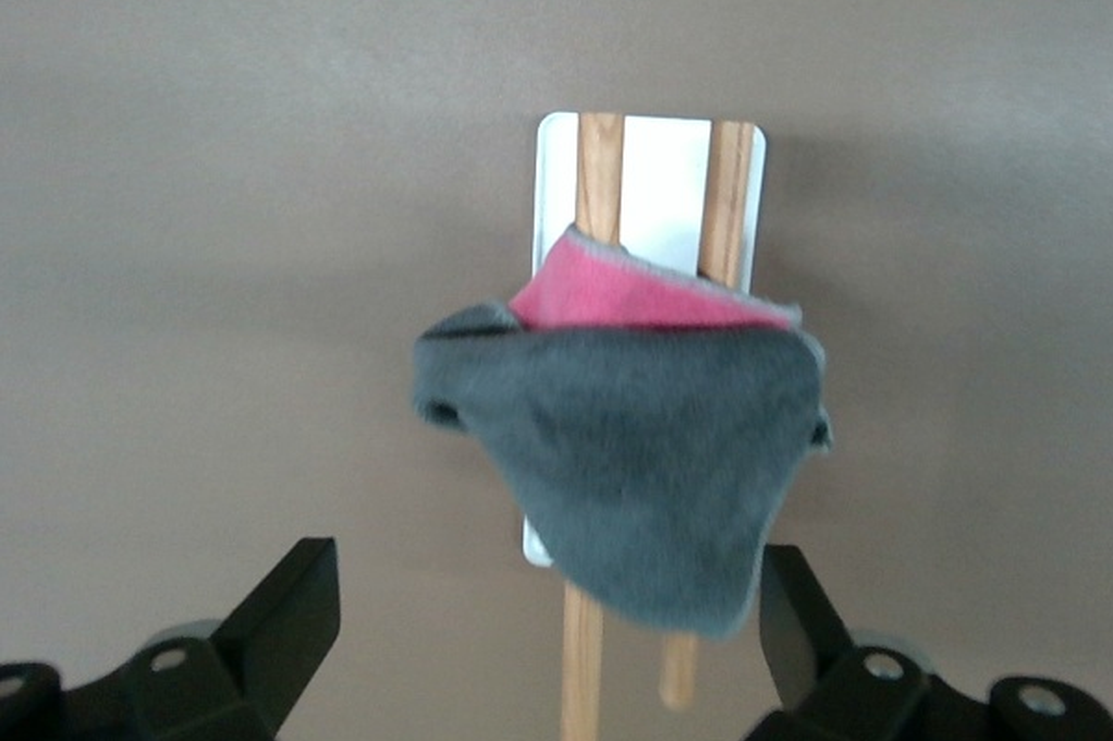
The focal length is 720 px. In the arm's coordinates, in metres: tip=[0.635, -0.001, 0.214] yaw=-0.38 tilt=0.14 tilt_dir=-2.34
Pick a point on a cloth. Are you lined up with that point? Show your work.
Cloth: at (651, 438)
Spot straight below the gripper: (576, 461)
Error right in the image ≈ 0.024 m
Error up in the image ≈ 0.006 m
Image right, in the arm's axes = (cos(yaw), sin(yaw)) = (cos(-0.38), sin(-0.38)) = (0.929, -0.371)
Image up, in the arm's axes = (-sin(yaw), cos(yaw)) = (0.371, 0.929)
Move = error right × image right + error up × image up = 0.024 × (0.929, -0.371) + 0.006 × (0.371, 0.929) = (0.025, -0.003) m
New position = tip + move = (0.635, -0.001) + (0.025, -0.003) = (0.660, -0.004) m
Distance to move = √(0.025² + (-0.003)²) = 0.025 m
Lined up (within 0.02 m)? 0.025 ≥ 0.02, so no
